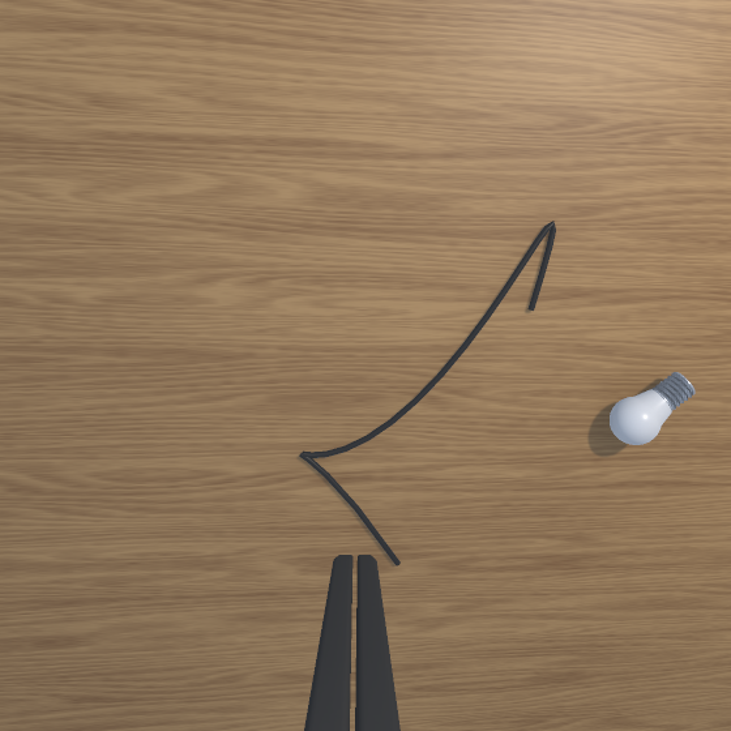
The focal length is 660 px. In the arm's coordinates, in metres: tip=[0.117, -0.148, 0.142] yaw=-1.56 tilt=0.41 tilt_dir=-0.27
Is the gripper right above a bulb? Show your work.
Bulb: pixel (649, 410)
Spot straight below the gripper: (306, 340)
Gap right in the image ≈ 0.186 m
Gap up in the image ≈ -0.035 m
Image right, in the arm's axes = (cos(yaw), sin(yaw)) = (cos(-1.56), sin(-1.56)) = (0.011, -1.000)
Image up, in the arm's axes = (-sin(yaw), cos(yaw)) = (1.000, 0.011)
Move = gap right × image right + gap up × image up = 0.186 × (0.011, -1.000) + (-0.035) × (1.000, 0.011) = (-0.033, -0.186) m
New position = tip + move = (0.117, -0.148) + (-0.033, -0.186) = (0.084, -0.334) m
Distance to move = √((-0.033)² + (-0.186)²) = 0.189 m
Lined up (within 0.02 m)? 0.189 ≥ 0.02, so no
